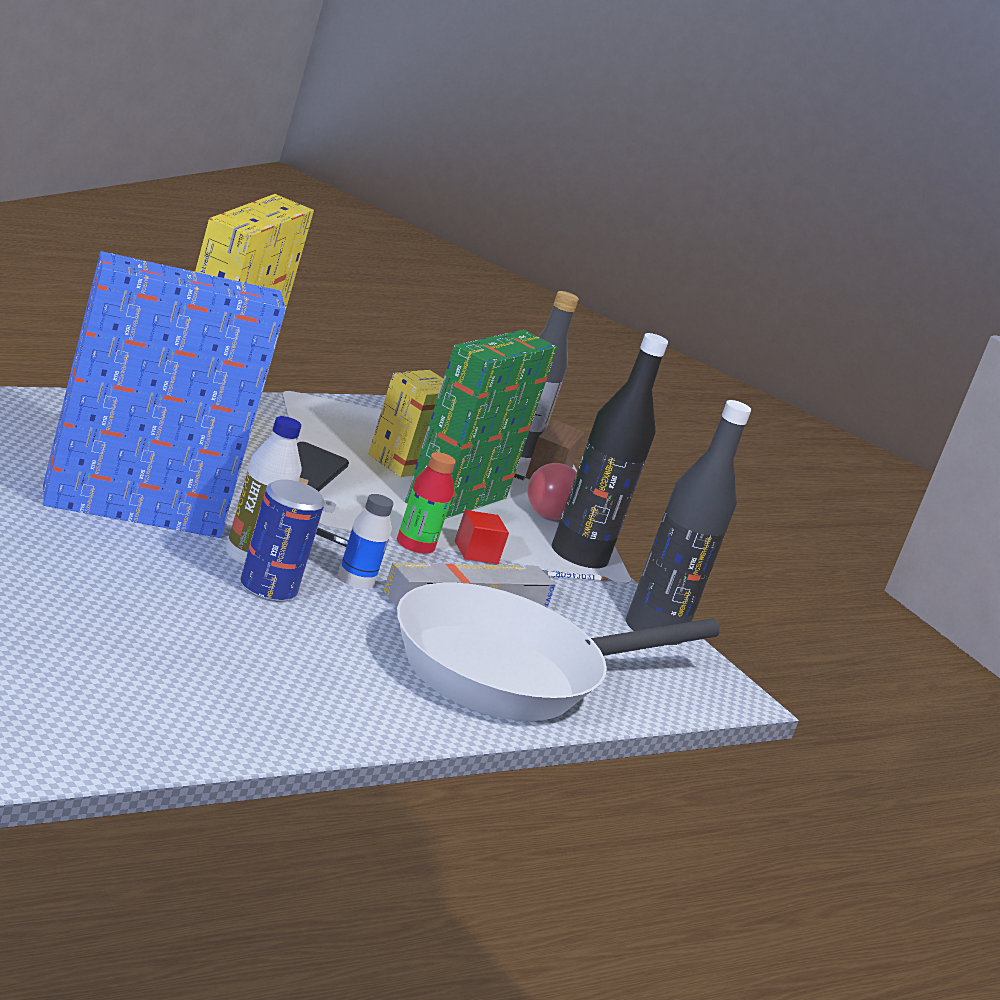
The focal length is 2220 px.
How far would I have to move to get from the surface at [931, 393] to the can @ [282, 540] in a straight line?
13.0ft.
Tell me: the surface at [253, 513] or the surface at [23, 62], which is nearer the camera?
The surface at [253, 513].
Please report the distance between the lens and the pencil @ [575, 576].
9.0ft.
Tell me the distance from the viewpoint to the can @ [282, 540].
7.9ft.
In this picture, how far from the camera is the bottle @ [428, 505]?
8.7ft.
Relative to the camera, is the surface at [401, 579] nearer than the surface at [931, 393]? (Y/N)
Y.
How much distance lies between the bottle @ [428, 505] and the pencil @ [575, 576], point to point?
0.7ft.
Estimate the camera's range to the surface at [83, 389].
8.0ft.
